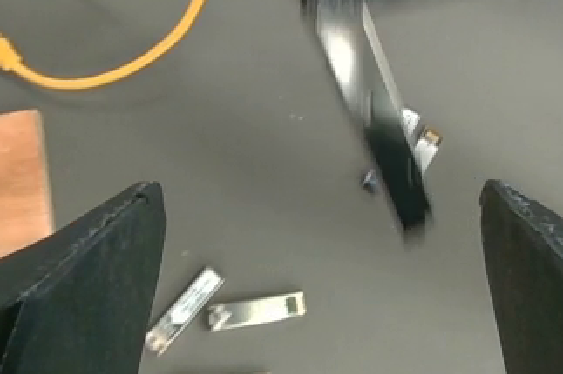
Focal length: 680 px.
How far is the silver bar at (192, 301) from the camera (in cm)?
38.4
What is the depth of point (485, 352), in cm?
41.3
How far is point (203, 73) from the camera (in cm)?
44.3
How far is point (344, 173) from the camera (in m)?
0.435
